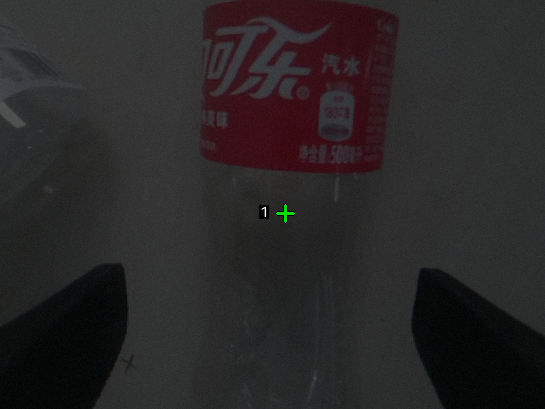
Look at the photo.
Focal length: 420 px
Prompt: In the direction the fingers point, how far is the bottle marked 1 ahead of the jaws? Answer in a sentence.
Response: The bottle marked 1 is 6 centimetres ahead.

